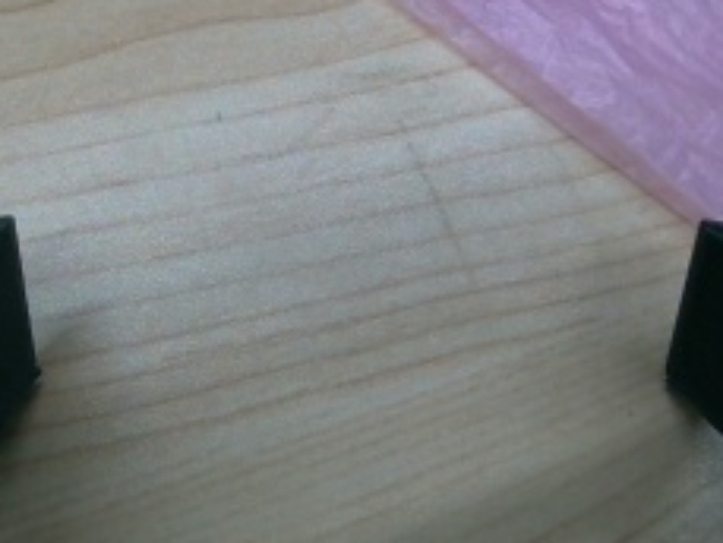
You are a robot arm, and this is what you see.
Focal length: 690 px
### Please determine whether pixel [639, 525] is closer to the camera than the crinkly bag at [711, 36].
Yes

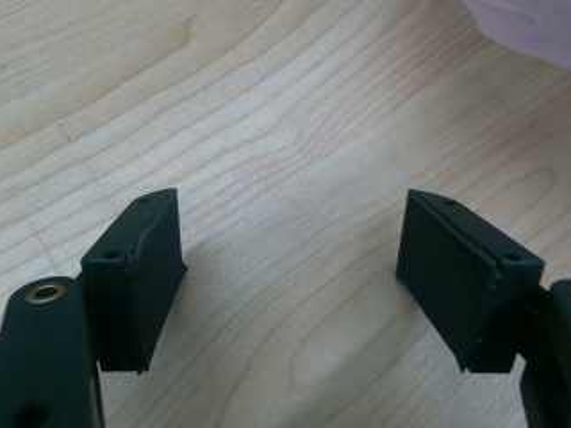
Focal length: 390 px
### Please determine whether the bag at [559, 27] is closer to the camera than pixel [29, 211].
No

